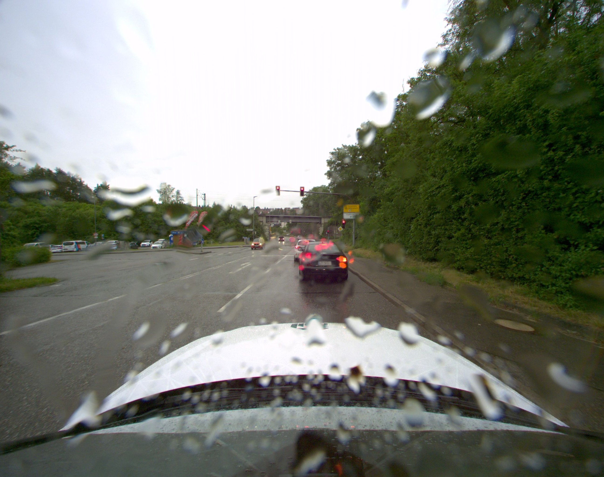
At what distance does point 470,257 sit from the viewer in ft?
22.7

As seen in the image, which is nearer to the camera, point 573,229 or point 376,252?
point 573,229

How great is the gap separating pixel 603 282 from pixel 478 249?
3.23 metres

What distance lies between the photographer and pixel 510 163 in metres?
5.58

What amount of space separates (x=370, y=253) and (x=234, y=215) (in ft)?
200

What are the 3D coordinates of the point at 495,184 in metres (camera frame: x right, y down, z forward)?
(5.17, -1.43, 6.19)

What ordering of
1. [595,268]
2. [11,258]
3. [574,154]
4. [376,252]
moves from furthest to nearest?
[376,252], [11,258], [574,154], [595,268]

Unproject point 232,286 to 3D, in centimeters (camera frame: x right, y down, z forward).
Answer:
(-234, 156, 718)

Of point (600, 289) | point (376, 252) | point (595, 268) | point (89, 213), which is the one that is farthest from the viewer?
point (89, 213)

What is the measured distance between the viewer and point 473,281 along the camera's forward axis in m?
6.36

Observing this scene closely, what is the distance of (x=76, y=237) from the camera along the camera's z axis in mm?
52995

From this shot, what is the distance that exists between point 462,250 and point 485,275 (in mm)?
1083

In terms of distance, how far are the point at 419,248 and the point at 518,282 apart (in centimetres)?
464

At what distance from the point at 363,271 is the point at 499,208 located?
15.7 ft

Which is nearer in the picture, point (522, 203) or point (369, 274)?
point (522, 203)

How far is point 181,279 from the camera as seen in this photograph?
28.3ft

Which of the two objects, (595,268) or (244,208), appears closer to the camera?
(595,268)

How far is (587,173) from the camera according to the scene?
4296 mm

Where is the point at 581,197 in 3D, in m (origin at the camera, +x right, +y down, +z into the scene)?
(5.25, -0.74, 4.30)

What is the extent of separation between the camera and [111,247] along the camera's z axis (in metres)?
40.4

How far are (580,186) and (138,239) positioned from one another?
69163 millimetres

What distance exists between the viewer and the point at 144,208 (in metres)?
56.6

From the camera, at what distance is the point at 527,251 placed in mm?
5350
